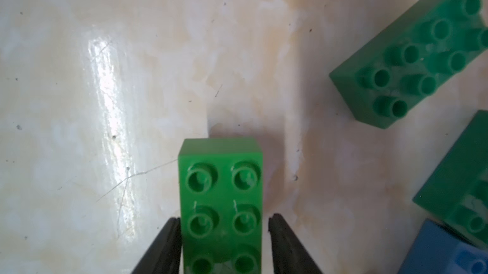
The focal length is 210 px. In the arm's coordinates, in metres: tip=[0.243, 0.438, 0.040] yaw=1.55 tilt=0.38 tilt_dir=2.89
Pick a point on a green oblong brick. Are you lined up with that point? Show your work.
Green oblong brick: pixel (220, 187)
Going straight down, the gripper lands at: (227, 231)
Gap right in the picture ≈ -0.004 m
Gap up in the picture ≈ 0.025 m
Picture right, in the arm's axes = (cos(yaw), sin(yaw)) = (cos(1.55), sin(1.55)) = (0.021, 1.000)
Picture up, in the arm's axes = (-sin(yaw), cos(yaw)) = (-1.000, 0.021)
Move = gap right × picture right + gap up × picture up = -0.004 × (0.021, 1.000) + 0.025 × (-1.000, 0.021) = (-0.025, -0.003) m
Goal = tip + move = (0.243, 0.438) + (-0.025, -0.003) = (0.218, 0.435) m
Distance to move = √((-0.025)² + (-0.003)²) = 0.025 m
Lined up (within 0.02 m)? 0.025 ≥ 0.02, so no
